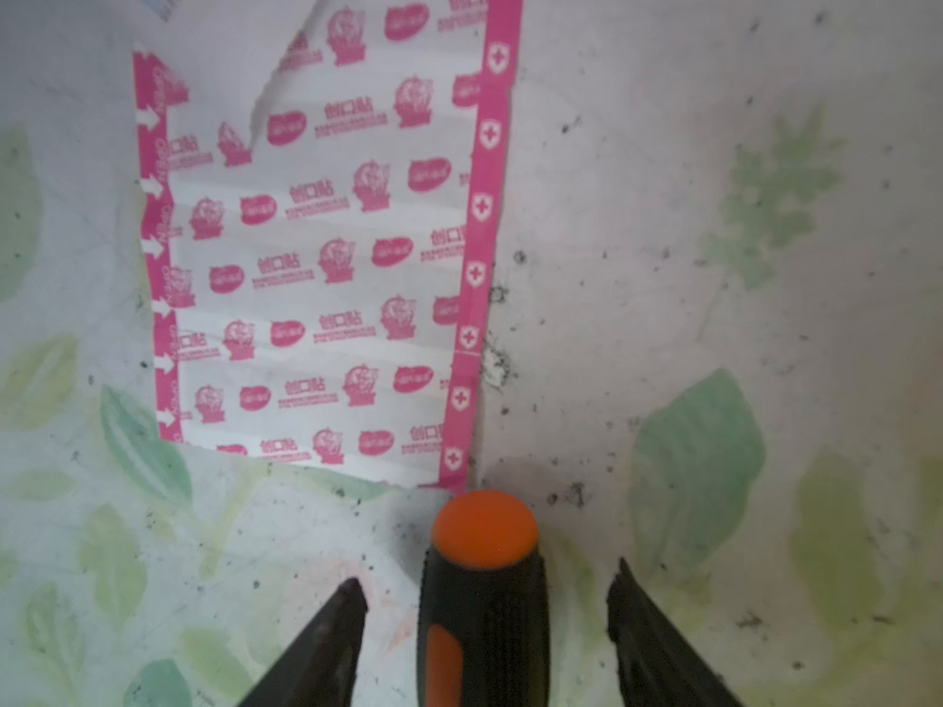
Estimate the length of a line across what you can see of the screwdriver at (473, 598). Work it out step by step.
Real size ≈ 2.7 cm
Edges: (420, 598), (547, 598)
Size in pixels = 547 − 420 = 127 px
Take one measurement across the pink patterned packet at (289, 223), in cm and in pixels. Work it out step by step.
Real size ≈ 8.7 cm
Edges: (146, 207), (494, 246)
Size in pixels = √((494 − 146)² + (246 − 207)²) = 350 px
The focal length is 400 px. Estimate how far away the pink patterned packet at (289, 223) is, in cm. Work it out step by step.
Depth = focal length × real size ÷ size in pixels = 400 × 8.7 ÷ 350 = 9.9 cm
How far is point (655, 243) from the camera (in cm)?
8.7
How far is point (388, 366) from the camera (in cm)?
9.8
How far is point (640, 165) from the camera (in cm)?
8.5
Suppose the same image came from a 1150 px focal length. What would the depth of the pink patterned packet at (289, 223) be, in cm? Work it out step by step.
Depth = focal length × real size ÷ size in pixels = 1150 × 8.7 ÷ 350 = 28.6 cm
